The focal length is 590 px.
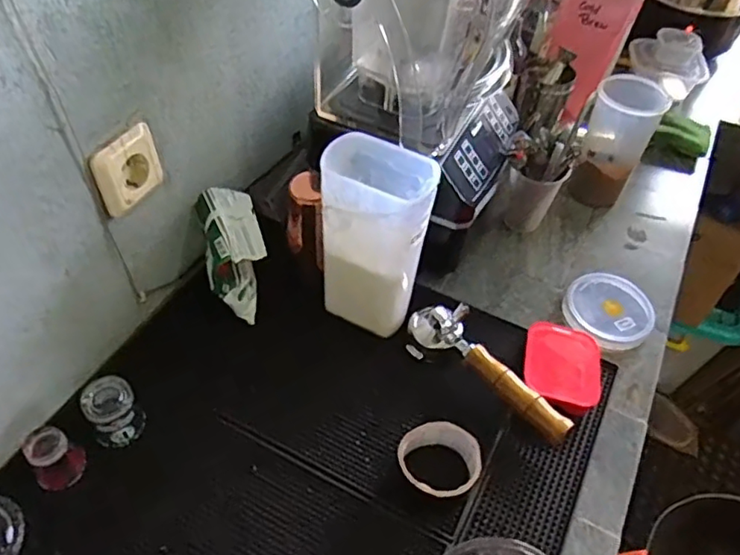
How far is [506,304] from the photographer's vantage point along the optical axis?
803 millimetres

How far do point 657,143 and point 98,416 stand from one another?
38.78 inches

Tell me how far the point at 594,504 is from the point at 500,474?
107 mm

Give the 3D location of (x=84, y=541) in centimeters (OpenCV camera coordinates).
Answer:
(-27.4, 25.4, 56.3)

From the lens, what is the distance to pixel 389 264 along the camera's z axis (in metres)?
0.656

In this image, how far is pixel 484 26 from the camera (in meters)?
0.655

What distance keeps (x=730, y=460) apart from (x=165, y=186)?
5.424 ft

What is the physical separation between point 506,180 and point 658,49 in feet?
1.694

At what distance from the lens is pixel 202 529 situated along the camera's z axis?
59.7cm

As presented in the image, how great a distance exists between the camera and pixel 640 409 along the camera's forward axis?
71.2 centimetres

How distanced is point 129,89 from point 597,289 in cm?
63.4

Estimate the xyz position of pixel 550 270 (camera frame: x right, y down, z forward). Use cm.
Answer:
(26.0, -1.0, 84.5)

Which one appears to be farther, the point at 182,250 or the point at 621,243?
the point at 621,243

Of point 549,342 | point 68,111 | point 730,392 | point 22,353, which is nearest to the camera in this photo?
point 68,111

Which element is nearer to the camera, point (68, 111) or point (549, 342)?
point (68, 111)

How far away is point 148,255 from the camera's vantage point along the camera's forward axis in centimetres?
69.4

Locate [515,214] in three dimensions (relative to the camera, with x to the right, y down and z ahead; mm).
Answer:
(219, -95, 886)

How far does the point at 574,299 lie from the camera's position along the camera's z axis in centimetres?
80.7

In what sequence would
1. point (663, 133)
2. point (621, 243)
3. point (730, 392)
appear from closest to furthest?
point (621, 243), point (663, 133), point (730, 392)

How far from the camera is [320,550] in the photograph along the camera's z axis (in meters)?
0.593

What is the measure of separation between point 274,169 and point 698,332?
1.205 m

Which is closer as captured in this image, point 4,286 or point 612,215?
point 4,286

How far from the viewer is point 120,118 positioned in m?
0.577
